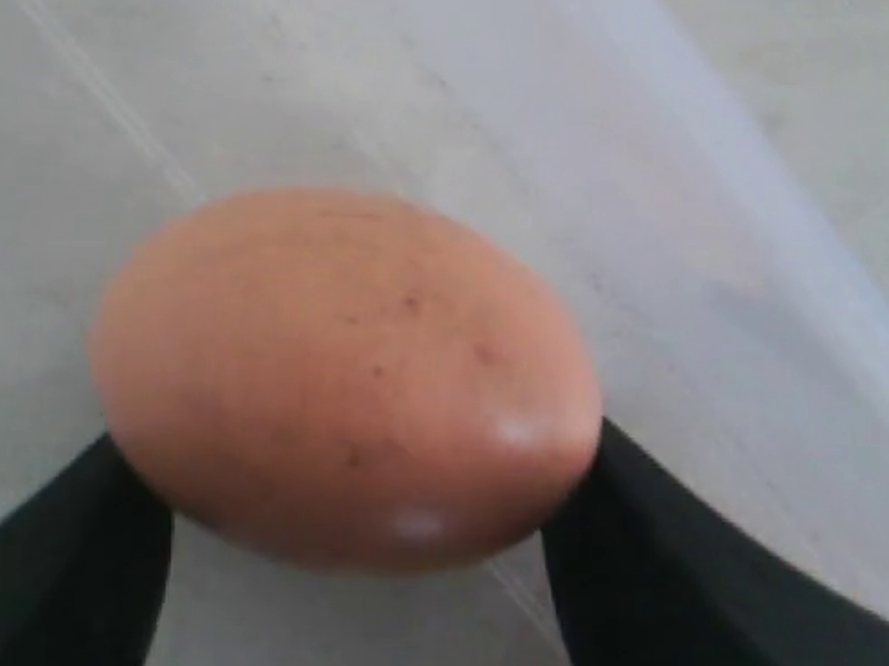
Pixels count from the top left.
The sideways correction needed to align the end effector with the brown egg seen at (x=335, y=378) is 0.2 centimetres left.
